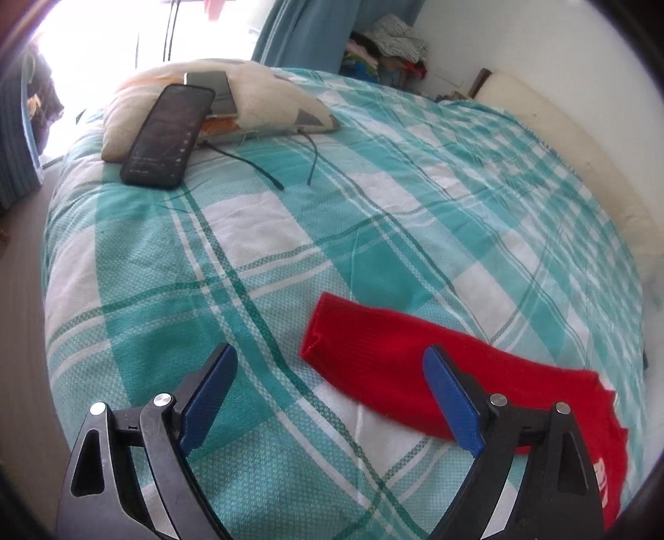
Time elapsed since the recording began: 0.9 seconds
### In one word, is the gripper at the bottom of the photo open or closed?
Open

### quick q: the point near <270, 96> under 0.2 m from the cam? True or false?
False.

### Which is nearer to us in this shot, the point near <166, 133> or point <522, 158>?
The point near <166, 133>.

### I need to know: is point <453, 84> over 0.9 m from the camera? True or false?
True.

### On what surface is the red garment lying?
On the checked bed cover

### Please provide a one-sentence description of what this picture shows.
A two-fingered gripper is positioned above a bed with a teal and white checked cover, on which lie a red garment and a pale cushion holding dark handheld devices.

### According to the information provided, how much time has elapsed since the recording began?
The time elapsed since the recording began is 0.9 seconds.

